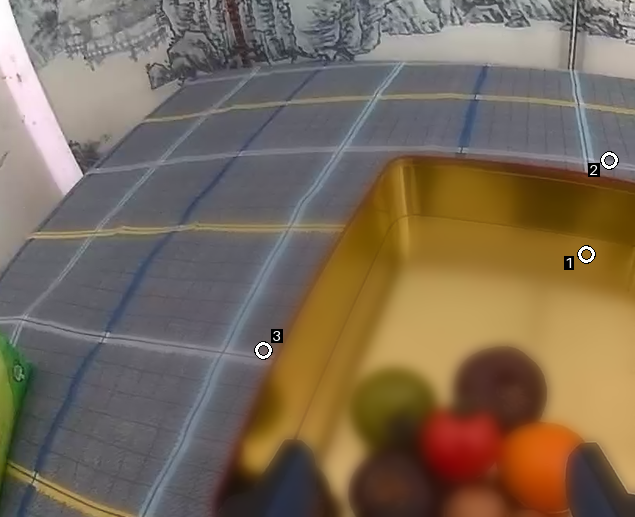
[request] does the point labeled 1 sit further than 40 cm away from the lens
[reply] no
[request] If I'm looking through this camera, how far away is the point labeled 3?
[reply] 26.8 cm
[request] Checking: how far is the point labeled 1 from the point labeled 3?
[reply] 20.3 cm
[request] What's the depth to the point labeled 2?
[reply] 33.1 cm
